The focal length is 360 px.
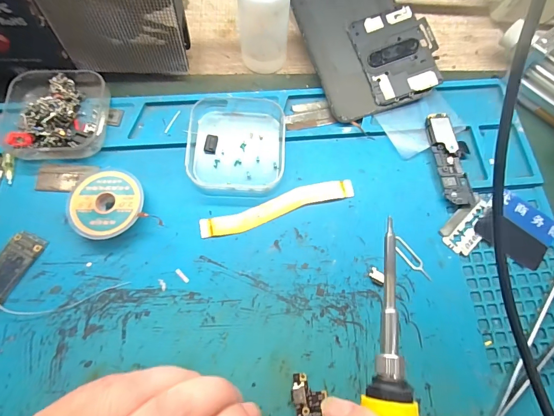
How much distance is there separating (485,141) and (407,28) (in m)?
0.10

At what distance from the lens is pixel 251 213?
23.3cm

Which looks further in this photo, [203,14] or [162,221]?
[203,14]

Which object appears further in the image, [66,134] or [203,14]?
[203,14]

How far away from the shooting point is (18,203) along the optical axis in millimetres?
232

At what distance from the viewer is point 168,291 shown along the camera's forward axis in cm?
21.4

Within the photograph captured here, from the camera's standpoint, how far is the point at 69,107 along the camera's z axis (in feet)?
0.78

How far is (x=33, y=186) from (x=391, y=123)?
0.25 meters

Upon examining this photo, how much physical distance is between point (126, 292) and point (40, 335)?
0.05 metres

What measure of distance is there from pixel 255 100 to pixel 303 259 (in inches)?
4.72

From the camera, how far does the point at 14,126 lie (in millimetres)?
243

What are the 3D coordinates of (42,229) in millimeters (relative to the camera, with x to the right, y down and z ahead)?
(-147, 13, 226)

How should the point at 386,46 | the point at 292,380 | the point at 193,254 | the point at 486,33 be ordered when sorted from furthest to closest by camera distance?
the point at 486,33
the point at 386,46
the point at 193,254
the point at 292,380

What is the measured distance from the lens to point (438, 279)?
0.22 meters

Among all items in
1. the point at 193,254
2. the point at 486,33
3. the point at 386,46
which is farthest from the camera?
the point at 486,33

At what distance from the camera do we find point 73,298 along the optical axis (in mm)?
212

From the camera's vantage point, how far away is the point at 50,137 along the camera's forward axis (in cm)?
23.2

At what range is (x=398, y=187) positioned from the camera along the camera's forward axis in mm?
240

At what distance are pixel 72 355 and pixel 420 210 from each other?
225 millimetres

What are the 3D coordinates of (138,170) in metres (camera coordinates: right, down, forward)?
(-0.093, -0.025, 0.243)

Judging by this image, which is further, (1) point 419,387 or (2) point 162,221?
(2) point 162,221

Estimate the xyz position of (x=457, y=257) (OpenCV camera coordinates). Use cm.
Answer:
(11.3, 3.1, 22.6)

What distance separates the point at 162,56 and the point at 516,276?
0.28 metres
